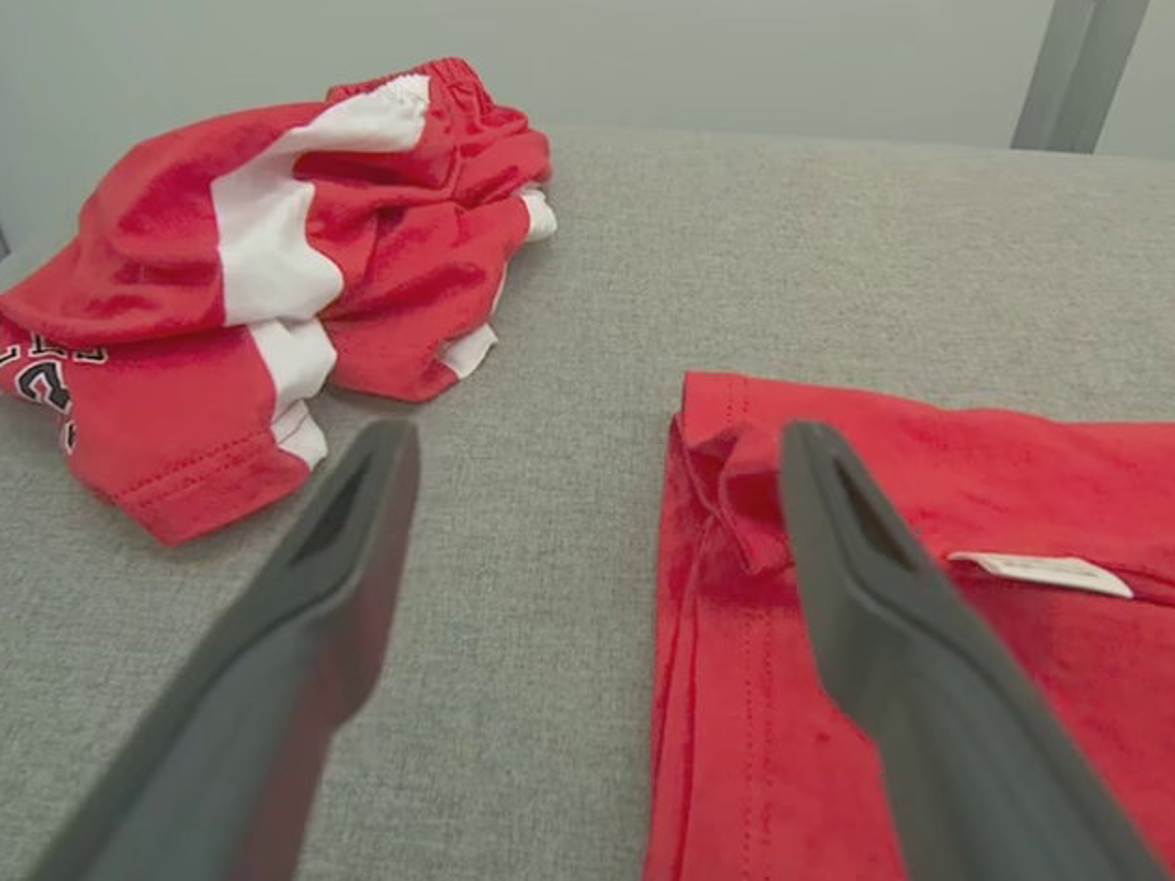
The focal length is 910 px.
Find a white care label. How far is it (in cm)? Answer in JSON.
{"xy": [1058, 572], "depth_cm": 19.8}
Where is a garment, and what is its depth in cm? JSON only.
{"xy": [304, 230], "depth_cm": 28.5}
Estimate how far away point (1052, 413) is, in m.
0.283
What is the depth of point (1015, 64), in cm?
74.2
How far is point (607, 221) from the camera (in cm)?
38.6
